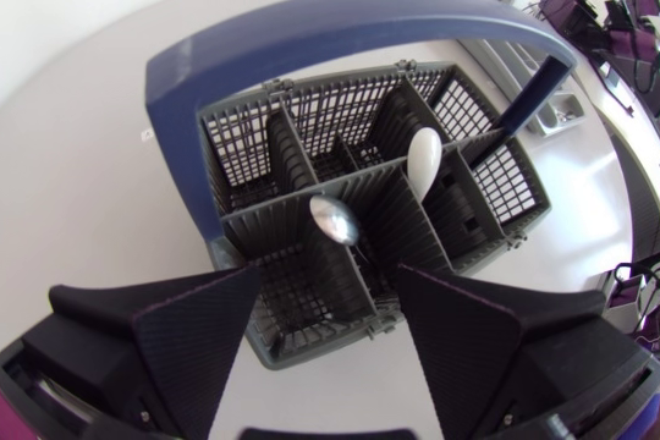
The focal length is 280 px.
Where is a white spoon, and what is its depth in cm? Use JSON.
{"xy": [423, 155], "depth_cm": 15.2}
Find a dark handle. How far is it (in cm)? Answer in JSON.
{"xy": [529, 94], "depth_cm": 14.2}
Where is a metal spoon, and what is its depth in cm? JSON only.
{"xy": [337, 220], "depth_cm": 13.9}
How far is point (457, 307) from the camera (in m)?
0.062
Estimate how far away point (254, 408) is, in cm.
18.2
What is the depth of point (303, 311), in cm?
22.0
